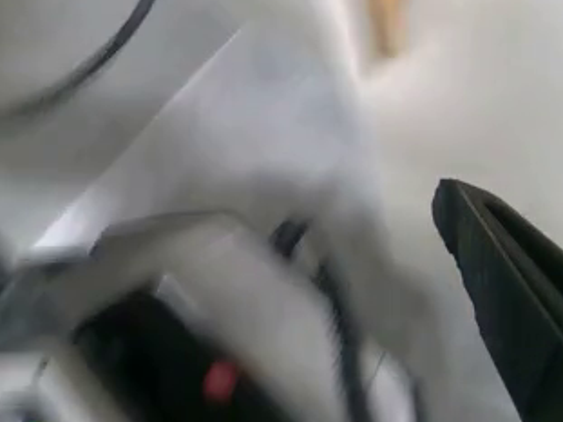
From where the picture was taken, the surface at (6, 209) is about 83.7cm away.
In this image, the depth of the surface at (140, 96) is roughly 90.6cm.
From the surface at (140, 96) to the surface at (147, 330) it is 44.7cm.
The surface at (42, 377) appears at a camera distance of 37.5cm.
